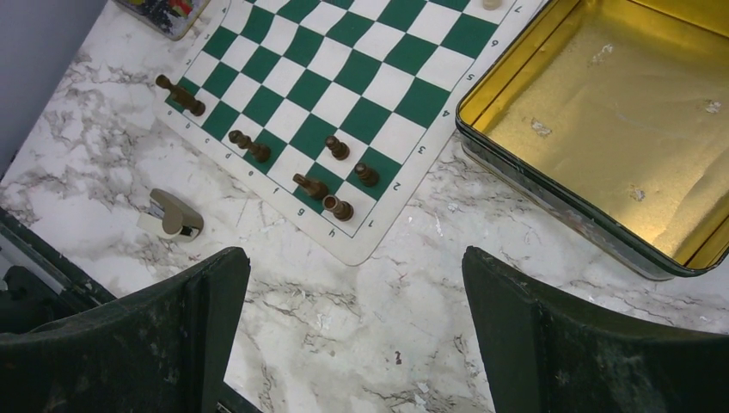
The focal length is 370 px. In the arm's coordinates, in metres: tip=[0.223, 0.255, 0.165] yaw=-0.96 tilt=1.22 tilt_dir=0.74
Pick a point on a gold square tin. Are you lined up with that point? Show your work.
Gold square tin: at (593, 114)
Going straight down, the gripper lands at: (426, 293)
Error right in the picture ≈ 0.133 m
Error up in the picture ≈ 0.123 m
Picture right, in the arm's axes = (cos(yaw), sin(yaw)) = (cos(-0.96), sin(-0.96)) = (0.574, -0.819)
Picture up, in the arm's axes = (-sin(yaw), cos(yaw)) = (0.819, 0.574)
Move = error right · picture right + error up · picture up = 0.133 · (0.574, -0.819) + 0.123 · (0.819, 0.574) = (0.177, -0.038) m
Goal = tip + move = (0.223, 0.255) + (0.177, -0.038) = (0.400, 0.217) m
Distance to move = √(0.177² + (-0.038)²) = 0.181 m
Lined up (within 0.02 m)? 0.181 ≥ 0.02, so no
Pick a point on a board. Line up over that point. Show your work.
Board: at (304, 70)
Going straight down, the gripper lands at: (426, 293)
Error right in the picture ≈ -0.108 m
Error up in the picture ≈ 0.223 m
Picture right, in the arm's axes = (cos(yaw), sin(yaw)) = (cos(-0.96), sin(-0.96)) = (0.574, -0.819)
Picture up, in the arm's axes = (-sin(yaw), cos(yaw)) = (0.819, 0.574)
Move = error right · picture right + error up · picture up = -0.108 · (0.574, -0.819) + 0.223 · (0.819, 0.574) = (0.121, 0.216) m
Goal = tip + move = (0.223, 0.255) + (0.121, 0.216) = (0.344, 0.471) m
Distance to move = √(0.121² + 0.216²) = 0.248 m
Already lined up (within 0.02 m)? 0.248 ≥ 0.02, so no
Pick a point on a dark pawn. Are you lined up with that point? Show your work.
Dark pawn: at (180, 95)
Going straight down, the gripper lands at: (426, 293)
Error right in the picture ≈ -0.234 m
Error up in the picture ≈ 0.205 m
Picture right, in the arm's axes = (cos(yaw), sin(yaw)) = (cos(-0.96), sin(-0.96)) = (0.574, -0.819)
Picture up, in the arm's axes = (-sin(yaw), cos(yaw)) = (0.819, 0.574)
Move = error right · picture right + error up · picture up = -0.234 · (0.574, -0.819) + 0.205 · (0.819, 0.574) = (0.034, 0.309) m
Goal = tip + move = (0.223, 0.255) + (0.034, 0.309) = (0.257, 0.564) m
Distance to move = √(0.034² + 0.309²) = 0.311 m
Lined up (within 0.02 m)? 0.311 ≥ 0.02, so no
